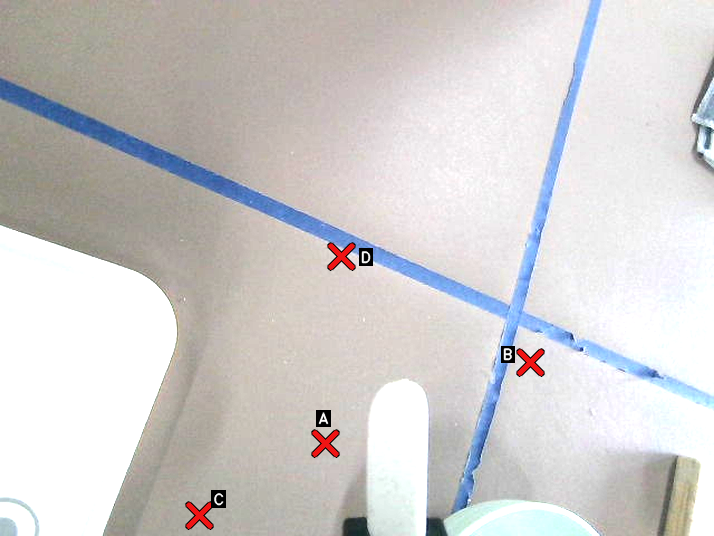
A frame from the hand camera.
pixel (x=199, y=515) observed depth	26.8 centimeters
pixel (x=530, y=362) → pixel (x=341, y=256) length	14.7 centimeters
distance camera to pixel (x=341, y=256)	30.9 centimeters
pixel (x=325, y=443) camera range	29.4 centimeters
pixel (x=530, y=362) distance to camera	34.6 centimeters
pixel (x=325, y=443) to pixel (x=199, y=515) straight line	7.4 centimeters
